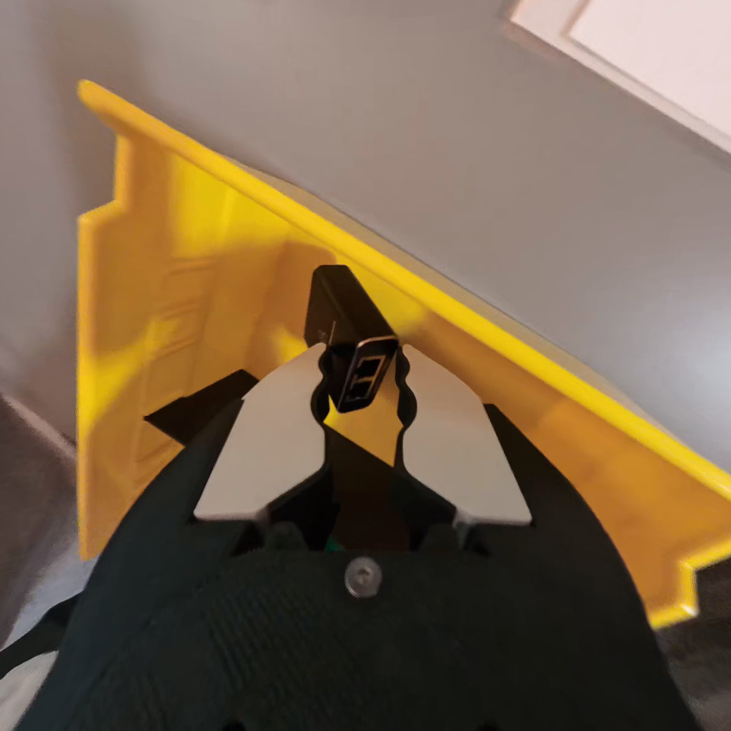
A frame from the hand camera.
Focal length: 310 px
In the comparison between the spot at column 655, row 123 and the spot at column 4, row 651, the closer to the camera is the spot at column 655, row 123.
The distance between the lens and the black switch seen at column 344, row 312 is 12 centimeters.
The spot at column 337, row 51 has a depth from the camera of 14 centimeters.
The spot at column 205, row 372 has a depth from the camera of 20 centimeters.
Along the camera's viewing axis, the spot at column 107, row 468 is 17 centimeters out.
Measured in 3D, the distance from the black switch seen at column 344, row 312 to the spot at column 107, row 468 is 17 centimeters.
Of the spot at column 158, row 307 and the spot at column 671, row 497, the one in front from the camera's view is the spot at column 671, row 497.
